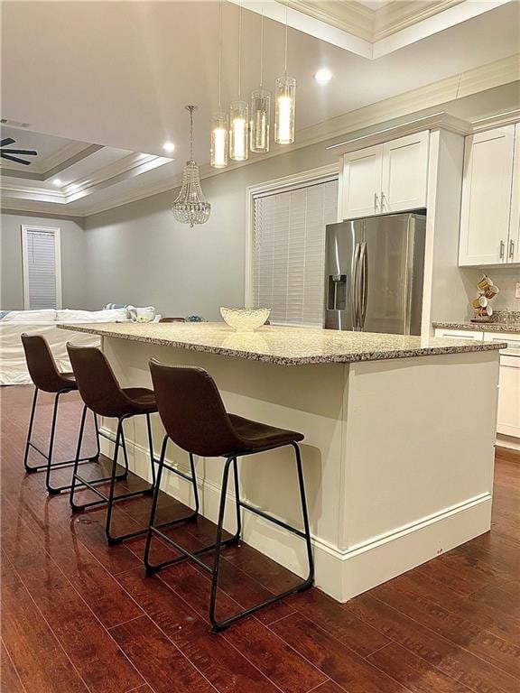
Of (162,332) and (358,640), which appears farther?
(162,332)

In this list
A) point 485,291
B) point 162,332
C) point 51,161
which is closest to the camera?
point 162,332

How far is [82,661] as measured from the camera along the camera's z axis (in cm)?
154

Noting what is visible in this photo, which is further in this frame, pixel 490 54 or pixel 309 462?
pixel 490 54

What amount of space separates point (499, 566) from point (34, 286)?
9.94m

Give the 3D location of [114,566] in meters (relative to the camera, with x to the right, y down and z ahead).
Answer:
(-0.59, 0.90, 2.10)

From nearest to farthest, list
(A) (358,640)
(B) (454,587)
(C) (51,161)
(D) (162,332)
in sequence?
1. (A) (358,640)
2. (B) (454,587)
3. (D) (162,332)
4. (C) (51,161)

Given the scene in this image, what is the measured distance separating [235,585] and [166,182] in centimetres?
661

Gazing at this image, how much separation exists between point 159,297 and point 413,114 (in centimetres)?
484

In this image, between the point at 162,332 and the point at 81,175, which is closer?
the point at 162,332

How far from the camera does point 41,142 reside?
7387mm

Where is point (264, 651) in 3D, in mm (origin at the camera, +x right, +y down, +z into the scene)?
(12, 937, 1581)

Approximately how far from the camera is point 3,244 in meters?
9.77

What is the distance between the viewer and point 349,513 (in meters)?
1.86

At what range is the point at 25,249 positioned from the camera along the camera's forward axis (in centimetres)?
1002

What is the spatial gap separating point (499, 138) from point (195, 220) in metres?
3.13

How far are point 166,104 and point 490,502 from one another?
4086mm

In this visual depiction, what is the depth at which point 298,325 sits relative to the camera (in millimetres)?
5668

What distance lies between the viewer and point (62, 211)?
10336mm

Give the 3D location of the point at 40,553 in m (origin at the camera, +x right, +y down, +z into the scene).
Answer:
(-0.94, 0.88, 2.20)

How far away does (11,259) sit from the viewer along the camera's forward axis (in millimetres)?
9867

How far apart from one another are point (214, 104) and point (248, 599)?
4092mm

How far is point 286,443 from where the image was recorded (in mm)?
1823
